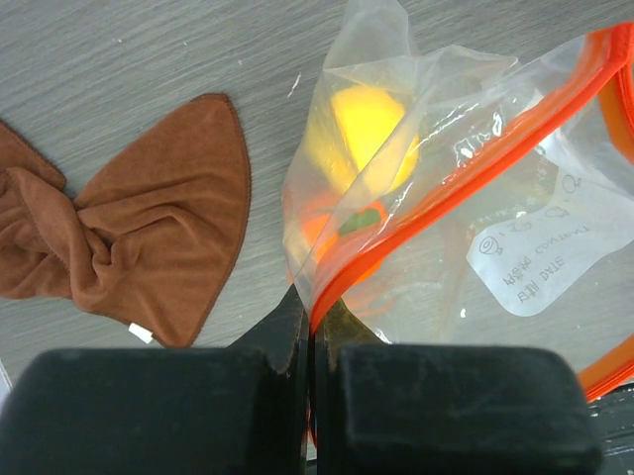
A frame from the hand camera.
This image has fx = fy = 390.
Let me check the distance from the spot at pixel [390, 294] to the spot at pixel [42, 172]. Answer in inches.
Roughly 14.7 inches

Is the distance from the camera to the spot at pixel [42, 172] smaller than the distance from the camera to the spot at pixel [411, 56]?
No

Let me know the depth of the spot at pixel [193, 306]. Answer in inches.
Roughly 15.9 inches

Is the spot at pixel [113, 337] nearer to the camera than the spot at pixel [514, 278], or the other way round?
The spot at pixel [514, 278]

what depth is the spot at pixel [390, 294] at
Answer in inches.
Roughly 15.0 inches

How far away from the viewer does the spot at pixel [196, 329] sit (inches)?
Roughly 16.1 inches

